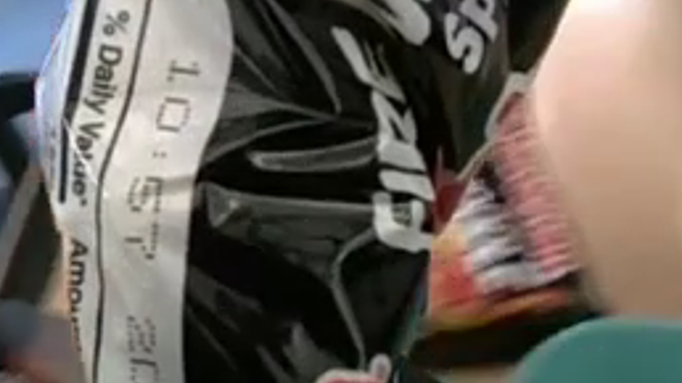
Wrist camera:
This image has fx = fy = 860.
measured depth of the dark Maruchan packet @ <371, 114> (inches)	2.7
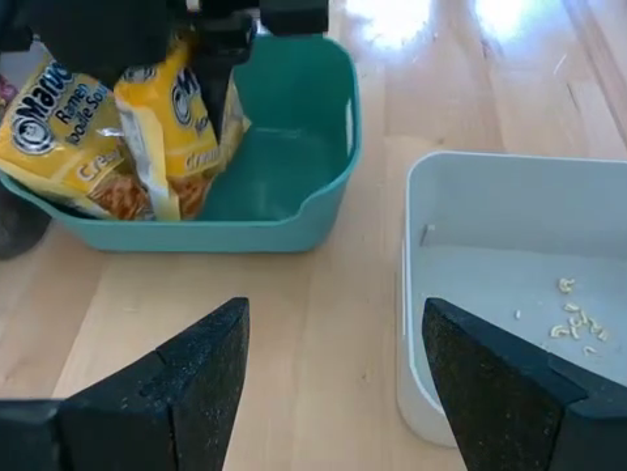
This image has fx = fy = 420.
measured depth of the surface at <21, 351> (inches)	9.9
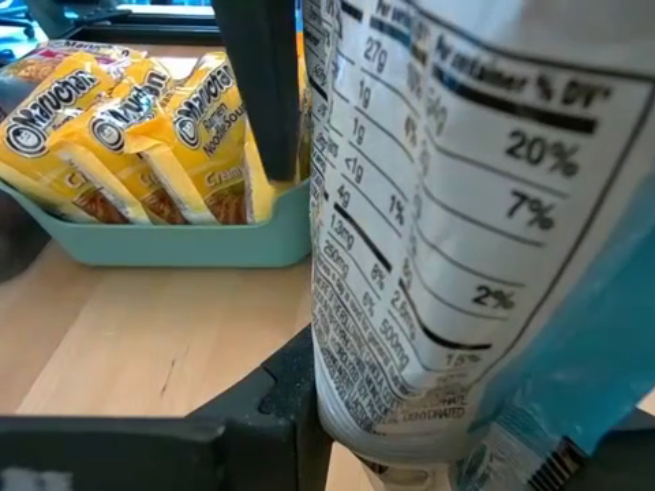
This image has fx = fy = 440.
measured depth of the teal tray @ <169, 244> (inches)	11.4
